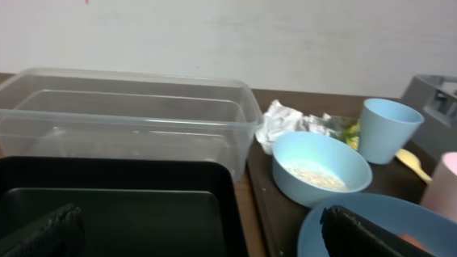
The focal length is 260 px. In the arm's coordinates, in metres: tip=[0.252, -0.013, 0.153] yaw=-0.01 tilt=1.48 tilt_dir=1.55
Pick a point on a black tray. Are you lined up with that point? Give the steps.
Black tray: pixel (157, 205)
Where the gripper would land if lowered vertically: below the picture
Offset right in the picture ~ -0.036 m
Offset up in the picture ~ 0.148 m
Picture right, in the arm's axes = (cos(yaw), sin(yaw)) = (cos(-0.01), sin(-0.01)) = (1.000, -0.010)
Picture up, in the arm's axes = (-sin(yaw), cos(yaw)) = (0.010, 1.000)
Move = offset right * picture right + offset up * picture up = -0.036 * (1.000, -0.010) + 0.148 * (0.010, 1.000) = (-0.035, 0.148) m
Goal = tip + move = (0.252, -0.013) + (-0.035, 0.148) = (0.217, 0.135) m
Distance to move = sqrt((-0.035)**2 + 0.148**2) = 0.152 m
Lined up (within 0.02 m)? 0.152 >= 0.02, so no
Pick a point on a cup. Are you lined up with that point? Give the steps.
Cup: pixel (390, 120)
Where the gripper would land if lowered vertically: below the picture
Offset right in the picture ~ 0.266 m
Offset up in the picture ~ 0.244 m
Picture right, in the arm's axes = (cos(yaw), sin(yaw)) = (cos(-0.01), sin(-0.01)) = (1.000, -0.010)
Picture up, in the arm's axes = (-sin(yaw), cos(yaw)) = (0.010, 1.000)
Move = offset right * picture right + offset up * picture up = 0.266 * (1.000, -0.010) + 0.244 * (0.010, 1.000) = (0.268, 0.241) m
Goal = tip + move = (0.252, -0.013) + (0.268, 0.241) = (0.520, 0.228) m
Distance to move = sqrt(0.268**2 + 0.241**2) = 0.360 m
Lined up (within 0.02 m)? 0.360 >= 0.02, so no
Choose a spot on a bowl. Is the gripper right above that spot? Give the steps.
Bowl: pixel (306, 150)
Where the gripper would land if lowered vertically: below the picture
Offset right in the picture ~ 0.164 m
Offset up in the picture ~ 0.242 m
Picture right, in the arm's axes = (cos(yaw), sin(yaw)) = (cos(-0.01), sin(-0.01)) = (1.000, -0.010)
Picture up, in the arm's axes = (-sin(yaw), cos(yaw)) = (0.010, 1.000)
Move = offset right * picture right + offset up * picture up = 0.164 * (1.000, -0.010) + 0.242 * (0.010, 1.000) = (0.166, 0.240) m
Goal = tip + move = (0.252, -0.013) + (0.166, 0.240) = (0.418, 0.227) m
Distance to move = sqrt(0.166**2 + 0.240**2) = 0.292 m
Lined up (within 0.02 m)? 0.292 >= 0.02, so no
